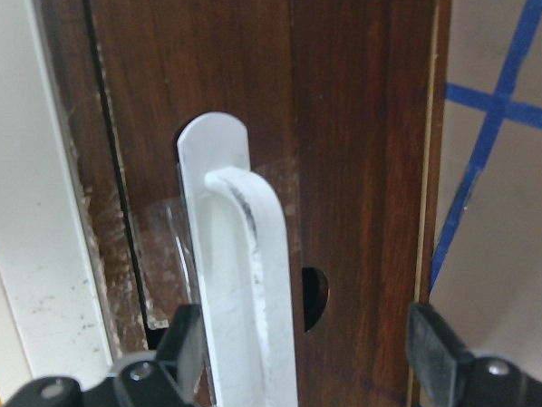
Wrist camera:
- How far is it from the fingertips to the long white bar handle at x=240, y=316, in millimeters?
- Approximately 35 millimeters.
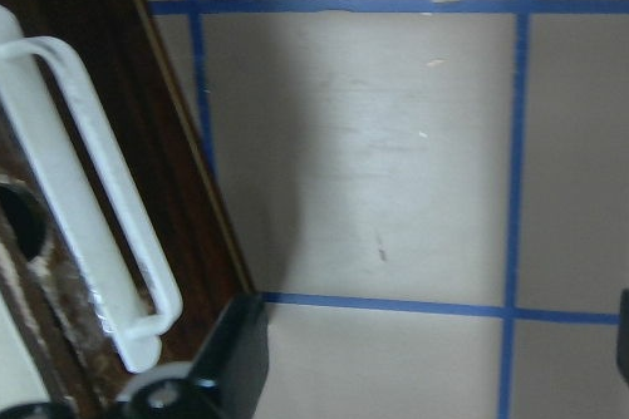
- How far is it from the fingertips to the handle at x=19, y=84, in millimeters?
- Approximately 242 millimeters.
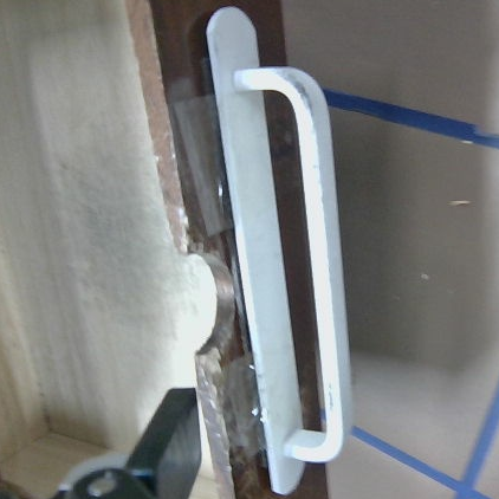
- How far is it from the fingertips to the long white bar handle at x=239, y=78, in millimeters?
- Approximately 117 millimeters.
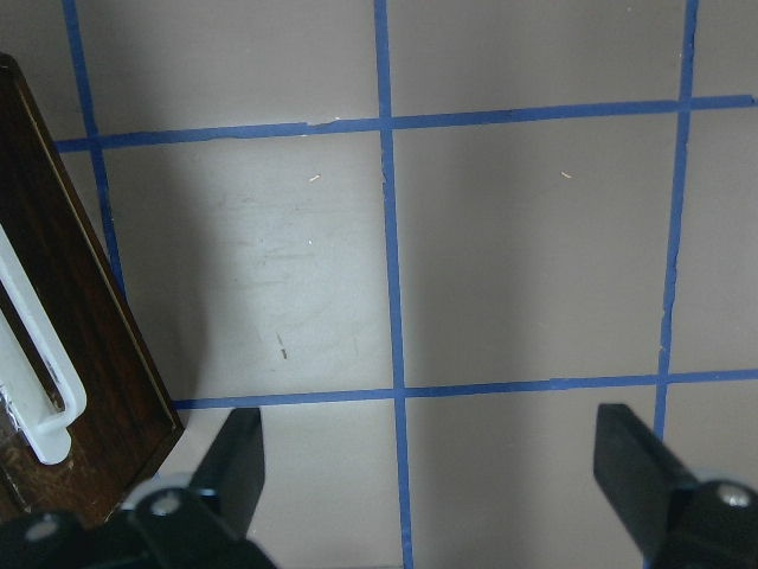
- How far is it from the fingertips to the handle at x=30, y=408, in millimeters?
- Approximately 286 millimeters.
